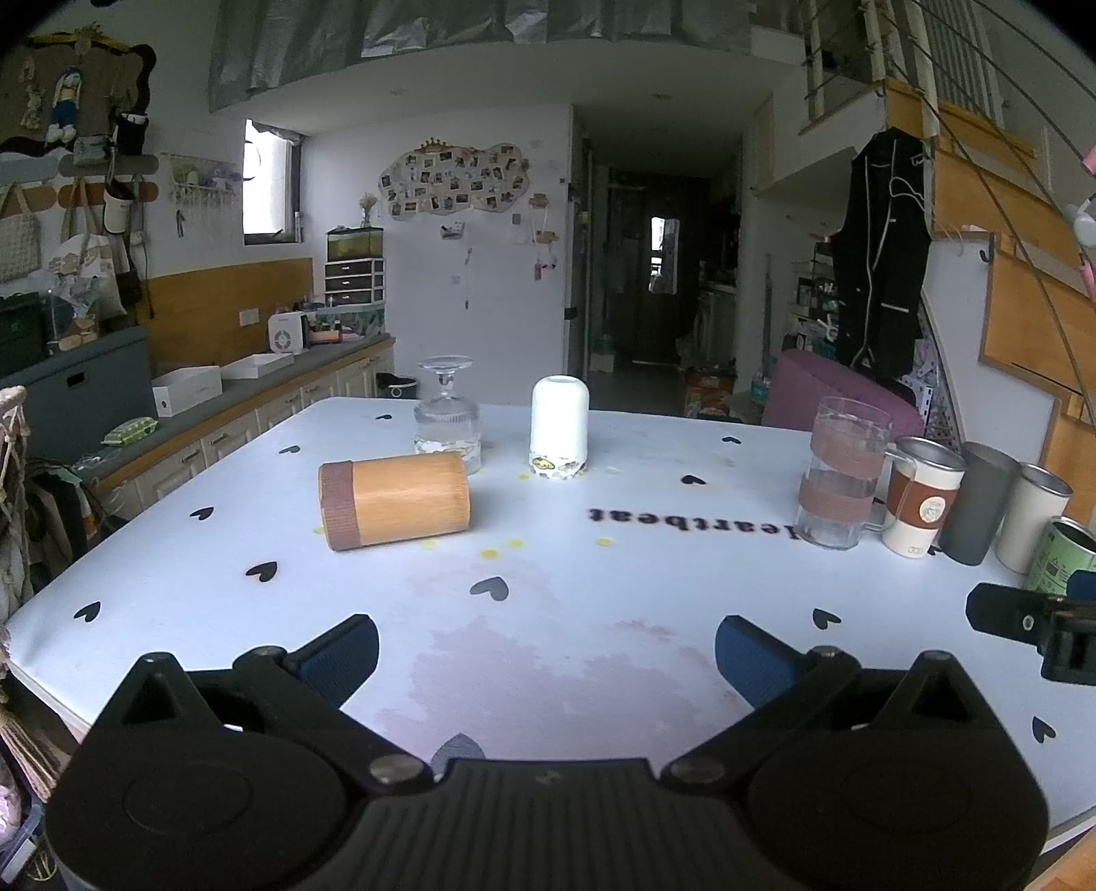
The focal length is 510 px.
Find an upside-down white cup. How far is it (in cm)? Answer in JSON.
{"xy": [559, 429], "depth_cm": 50.3}
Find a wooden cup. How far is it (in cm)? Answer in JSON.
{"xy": [394, 501], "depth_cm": 36.6}
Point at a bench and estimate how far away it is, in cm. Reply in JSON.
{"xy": [206, 583], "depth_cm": 33.1}
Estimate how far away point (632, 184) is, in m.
3.740
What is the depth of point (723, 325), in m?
3.263
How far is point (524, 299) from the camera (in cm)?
273.8
